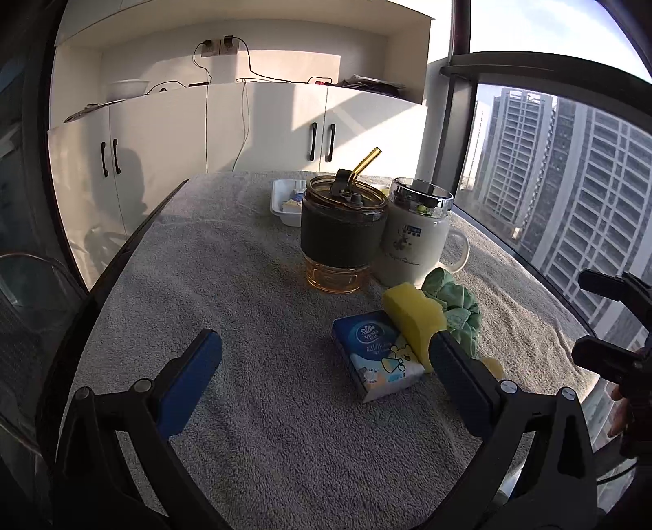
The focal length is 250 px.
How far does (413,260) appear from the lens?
26.9 centimetres

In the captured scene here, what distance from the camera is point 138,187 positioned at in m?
0.691

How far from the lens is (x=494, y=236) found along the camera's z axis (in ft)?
1.678

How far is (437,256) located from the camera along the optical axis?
10.90 inches

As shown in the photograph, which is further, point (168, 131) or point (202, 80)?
point (202, 80)

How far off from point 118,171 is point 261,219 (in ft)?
2.310

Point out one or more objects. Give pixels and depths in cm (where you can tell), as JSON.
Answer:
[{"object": "white lidded mug", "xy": [416, 236], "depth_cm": 25.5}, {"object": "crumpled green cloth", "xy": [452, 301], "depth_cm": 20.8}, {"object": "blue tissue pack", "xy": [375, 359], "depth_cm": 17.8}, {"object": "white tray", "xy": [281, 208]}, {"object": "yellow sponge", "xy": [412, 322], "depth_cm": 18.0}]

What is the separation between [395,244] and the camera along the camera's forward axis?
0.887 feet

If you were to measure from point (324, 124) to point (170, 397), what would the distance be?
2.751ft

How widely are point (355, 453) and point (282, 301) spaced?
16.8 centimetres

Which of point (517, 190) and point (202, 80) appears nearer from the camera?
point (517, 190)

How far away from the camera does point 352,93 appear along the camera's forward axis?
2.279ft

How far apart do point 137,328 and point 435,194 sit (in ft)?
1.138

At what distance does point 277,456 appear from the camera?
13.0 centimetres

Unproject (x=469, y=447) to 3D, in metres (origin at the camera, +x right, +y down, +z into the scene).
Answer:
(0.115, 0.148, 0.132)

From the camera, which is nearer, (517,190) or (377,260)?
(377,260)

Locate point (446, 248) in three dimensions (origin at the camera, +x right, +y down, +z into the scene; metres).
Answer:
(0.216, -0.022, 0.406)

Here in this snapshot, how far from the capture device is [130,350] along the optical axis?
17.3 centimetres
